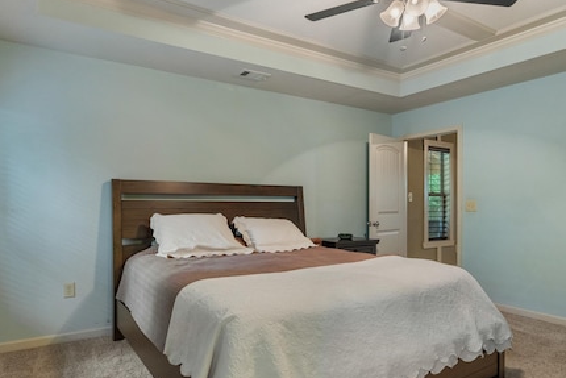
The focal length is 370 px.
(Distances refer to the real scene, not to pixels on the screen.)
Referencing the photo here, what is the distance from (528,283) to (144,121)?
4006 millimetres

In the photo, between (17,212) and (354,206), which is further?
(354,206)

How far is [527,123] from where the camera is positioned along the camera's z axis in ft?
12.2

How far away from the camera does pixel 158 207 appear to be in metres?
3.24

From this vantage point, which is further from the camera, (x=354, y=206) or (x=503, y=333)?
(x=354, y=206)

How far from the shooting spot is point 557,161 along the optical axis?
138 inches

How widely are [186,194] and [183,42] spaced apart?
1298mm

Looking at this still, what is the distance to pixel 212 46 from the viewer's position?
119 inches

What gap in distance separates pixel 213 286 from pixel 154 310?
22.1 inches

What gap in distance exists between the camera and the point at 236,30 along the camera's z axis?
309 centimetres

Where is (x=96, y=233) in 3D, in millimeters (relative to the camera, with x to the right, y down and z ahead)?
(-1576, 380, 3018)

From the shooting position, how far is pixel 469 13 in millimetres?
2925

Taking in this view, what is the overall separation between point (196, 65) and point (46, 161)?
4.78ft

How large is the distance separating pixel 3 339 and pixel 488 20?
14.7 feet

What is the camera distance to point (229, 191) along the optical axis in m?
3.59

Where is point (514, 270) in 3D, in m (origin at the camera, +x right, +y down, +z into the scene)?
(2.35, 0.84, 3.78)

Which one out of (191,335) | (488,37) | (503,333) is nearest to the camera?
(191,335)

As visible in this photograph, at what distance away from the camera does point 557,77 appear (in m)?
3.53

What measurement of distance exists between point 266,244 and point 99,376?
1549 mm

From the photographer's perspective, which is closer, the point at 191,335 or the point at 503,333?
the point at 191,335

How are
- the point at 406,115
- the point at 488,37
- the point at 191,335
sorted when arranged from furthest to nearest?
the point at 406,115 > the point at 488,37 > the point at 191,335

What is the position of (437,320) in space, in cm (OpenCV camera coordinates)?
(80, 69, 191)

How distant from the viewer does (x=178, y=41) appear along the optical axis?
2.88 meters
